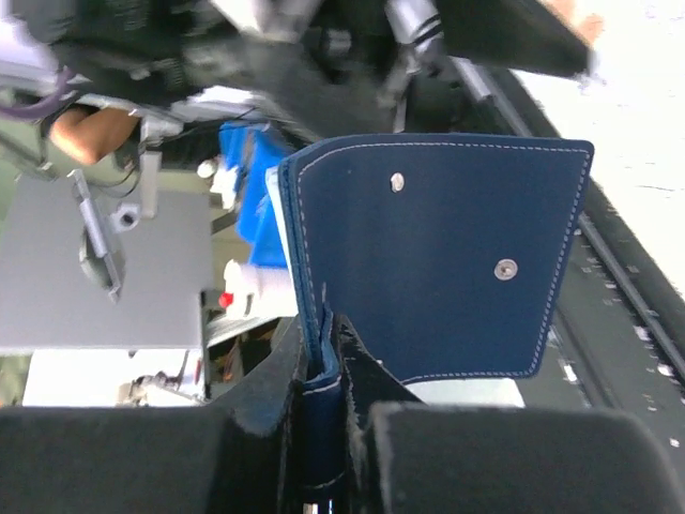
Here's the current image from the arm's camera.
pixel (354,107) depth value (inches):
8.1
farthest of pixel (194,473) and pixel (17,333):
pixel (17,333)
how much farther pixel (66,285) is than pixel (658,232) (inches):
75.4
camera proximity pixel (118,337) vs pixel (455,436):
pixel (455,436)
